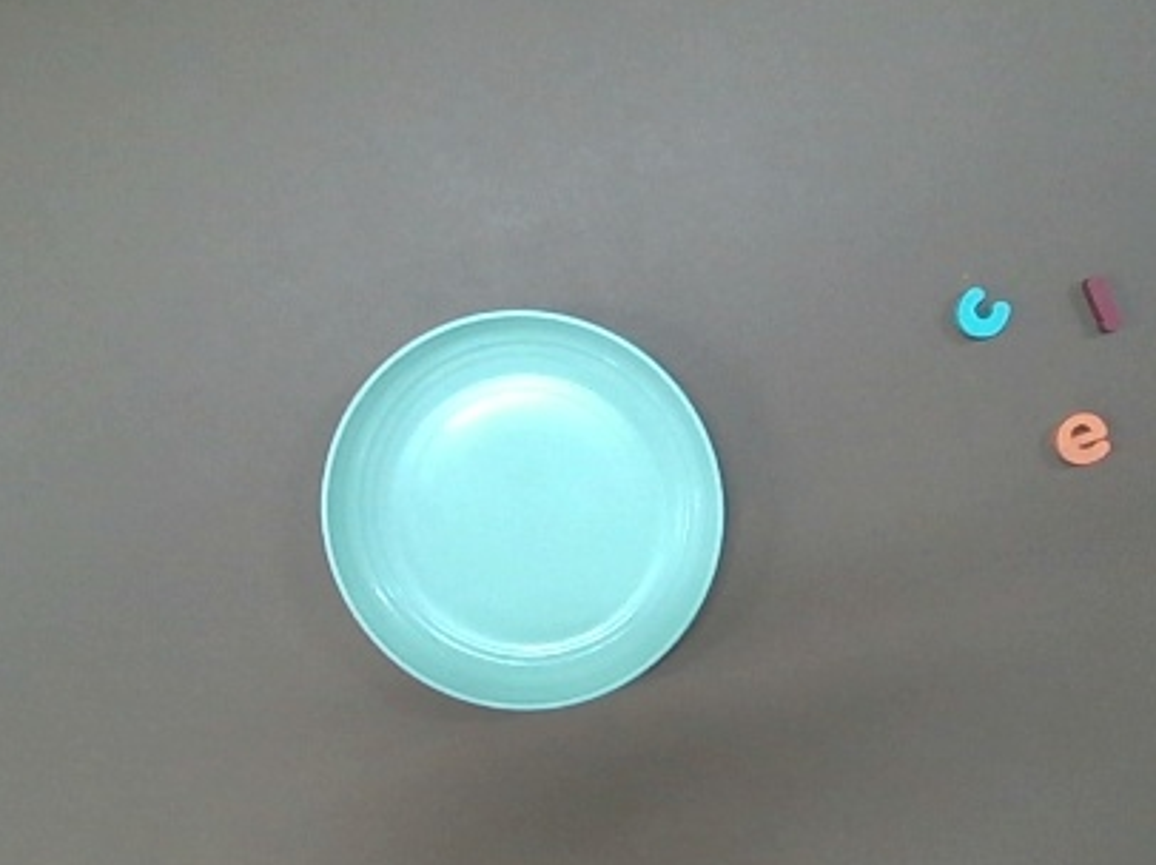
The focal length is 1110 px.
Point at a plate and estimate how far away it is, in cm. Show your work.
Position in the image: (522, 479)
Edges: (323, 510), (721, 510)
Apparent size = 721 - 323 = 398 px
Real size ≈ 19.6 cm
Depth = focal length · real size / apparent size = 1110 · 19.6 / 398 = 54.7 cm
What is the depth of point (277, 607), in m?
0.578
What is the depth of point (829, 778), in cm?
57.9
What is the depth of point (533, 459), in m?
0.556
